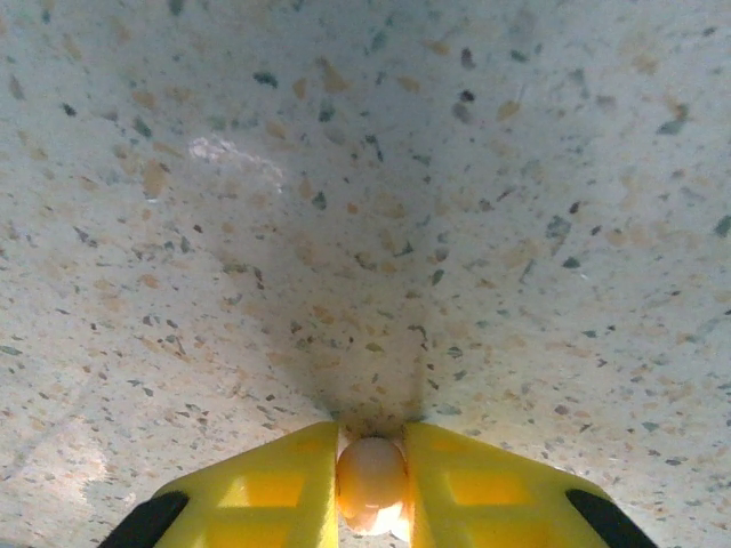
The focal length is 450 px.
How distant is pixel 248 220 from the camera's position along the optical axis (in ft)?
0.219

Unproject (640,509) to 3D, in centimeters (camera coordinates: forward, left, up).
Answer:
(9.7, -6.0, -5.1)

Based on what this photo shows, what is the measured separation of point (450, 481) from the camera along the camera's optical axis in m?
0.068

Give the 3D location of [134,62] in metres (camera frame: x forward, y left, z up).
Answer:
(0.055, 0.029, 0.027)

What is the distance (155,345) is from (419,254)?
5.5 cm

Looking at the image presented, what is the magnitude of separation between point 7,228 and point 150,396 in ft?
0.139

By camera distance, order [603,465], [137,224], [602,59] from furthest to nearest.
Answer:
1. [603,465]
2. [137,224]
3. [602,59]

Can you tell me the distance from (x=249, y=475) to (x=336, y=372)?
2.3 centimetres

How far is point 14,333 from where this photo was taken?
3.51 inches

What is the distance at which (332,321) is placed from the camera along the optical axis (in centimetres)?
7.6

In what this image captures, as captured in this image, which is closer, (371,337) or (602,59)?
(602,59)

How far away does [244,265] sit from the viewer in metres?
0.072

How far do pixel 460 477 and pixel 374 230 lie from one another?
0.041 m

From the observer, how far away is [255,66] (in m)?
0.054

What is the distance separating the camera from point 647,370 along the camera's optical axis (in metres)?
0.074

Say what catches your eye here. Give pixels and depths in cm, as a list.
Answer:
- pale pink earbud (371, 480): 8.2 cm

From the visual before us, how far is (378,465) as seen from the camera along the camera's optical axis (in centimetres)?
8.4
